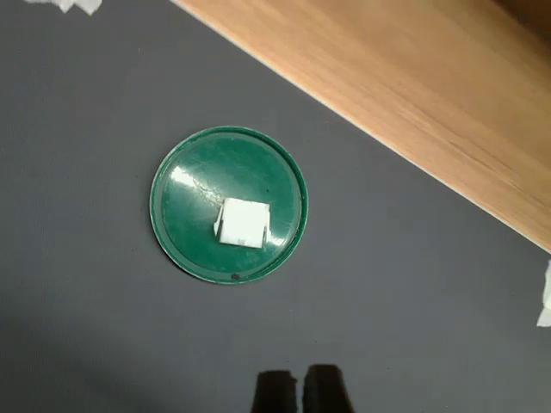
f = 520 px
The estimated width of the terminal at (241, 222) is 2.9 cm.
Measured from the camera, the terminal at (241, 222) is 28.3 cm away.
